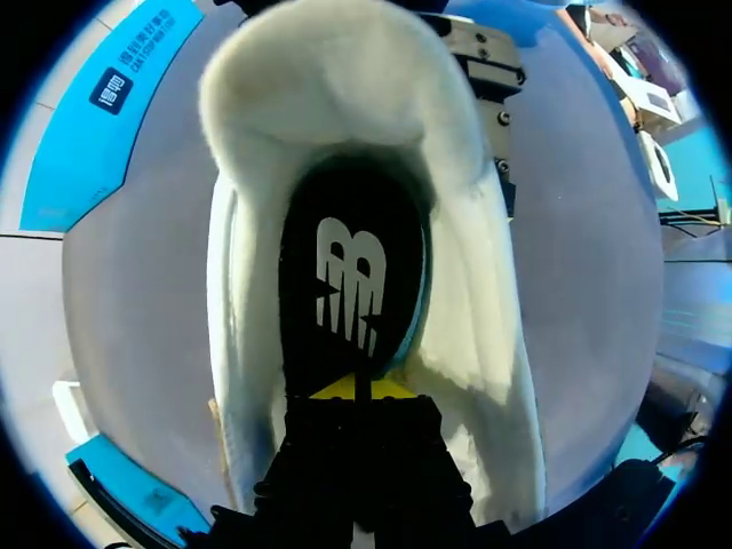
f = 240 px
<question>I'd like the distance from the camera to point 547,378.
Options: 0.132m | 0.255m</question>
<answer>0.132m</answer>
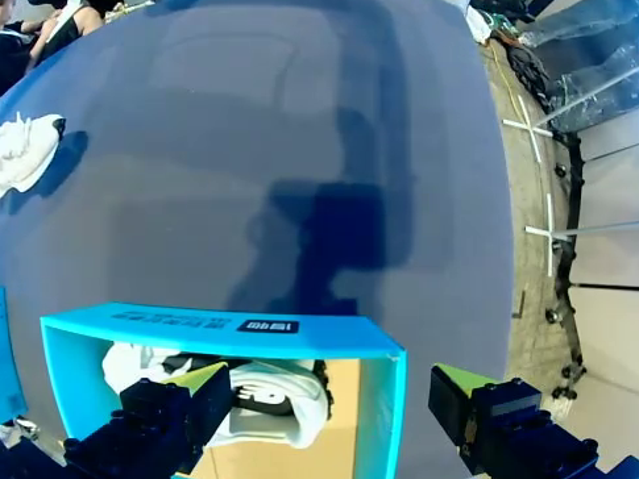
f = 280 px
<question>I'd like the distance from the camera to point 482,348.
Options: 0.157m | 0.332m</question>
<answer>0.332m</answer>
